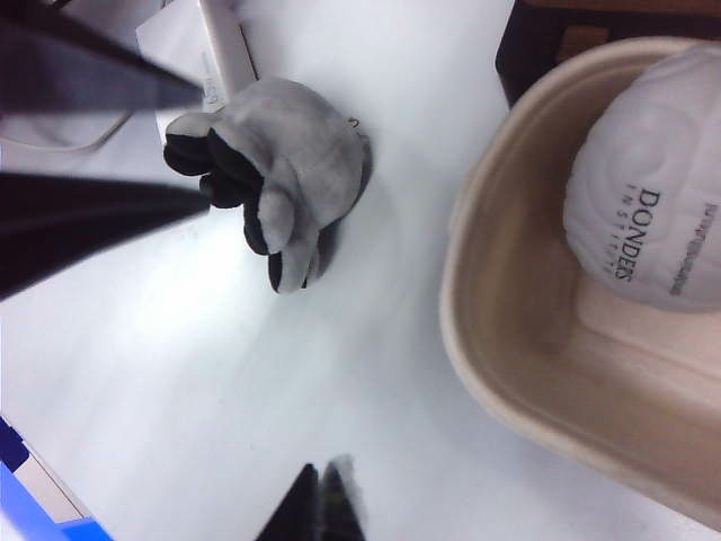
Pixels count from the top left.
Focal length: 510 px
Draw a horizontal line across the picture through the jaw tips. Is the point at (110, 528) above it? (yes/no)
No.

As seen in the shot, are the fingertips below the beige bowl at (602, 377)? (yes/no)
Yes.

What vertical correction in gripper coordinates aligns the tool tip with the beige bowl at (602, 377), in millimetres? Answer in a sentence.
Go 41 millimeters down.

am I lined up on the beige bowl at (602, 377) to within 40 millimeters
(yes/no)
No

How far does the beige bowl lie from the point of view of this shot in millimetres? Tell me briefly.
175 millimeters, roughly.

